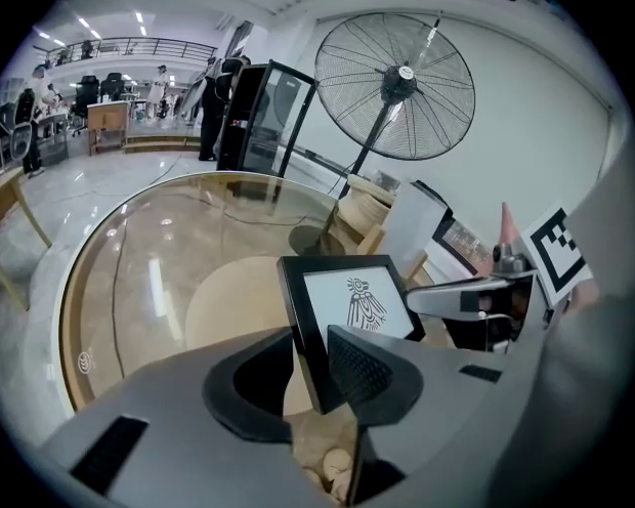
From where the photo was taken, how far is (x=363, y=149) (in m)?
0.686

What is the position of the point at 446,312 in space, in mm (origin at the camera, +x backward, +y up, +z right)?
(-126, -60, 130)

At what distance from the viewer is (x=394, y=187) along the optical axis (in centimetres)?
121.4

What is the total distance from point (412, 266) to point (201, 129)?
2.538 meters

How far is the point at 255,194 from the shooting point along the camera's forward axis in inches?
15.56

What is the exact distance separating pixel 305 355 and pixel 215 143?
8.246ft

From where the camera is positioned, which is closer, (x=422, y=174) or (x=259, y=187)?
(x=259, y=187)

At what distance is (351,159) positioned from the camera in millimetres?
1440

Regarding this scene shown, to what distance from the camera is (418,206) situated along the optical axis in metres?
0.205

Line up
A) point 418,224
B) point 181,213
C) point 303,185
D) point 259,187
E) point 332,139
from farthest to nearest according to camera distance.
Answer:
point 332,139, point 303,185, point 259,187, point 181,213, point 418,224

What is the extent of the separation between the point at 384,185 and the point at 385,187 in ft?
0.073

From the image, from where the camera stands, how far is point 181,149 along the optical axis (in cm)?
154.7

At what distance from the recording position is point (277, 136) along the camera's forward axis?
113.8 centimetres

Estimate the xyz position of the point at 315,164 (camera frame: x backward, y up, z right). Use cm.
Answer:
(-160.1, 101.5, -1.3)

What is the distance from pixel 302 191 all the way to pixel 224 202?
0.228 meters

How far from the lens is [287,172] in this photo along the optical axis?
1.703 metres

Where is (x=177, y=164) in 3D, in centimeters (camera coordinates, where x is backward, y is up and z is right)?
(-123.6, 102.4, -159.1)

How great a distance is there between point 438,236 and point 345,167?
3.662 ft

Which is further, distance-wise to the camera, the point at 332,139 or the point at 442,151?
the point at 332,139

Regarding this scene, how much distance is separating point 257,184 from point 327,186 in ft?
3.898

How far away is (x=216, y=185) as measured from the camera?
310mm

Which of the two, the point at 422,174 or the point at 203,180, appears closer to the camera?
the point at 203,180

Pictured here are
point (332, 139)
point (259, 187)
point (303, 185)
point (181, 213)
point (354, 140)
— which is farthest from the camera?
point (332, 139)
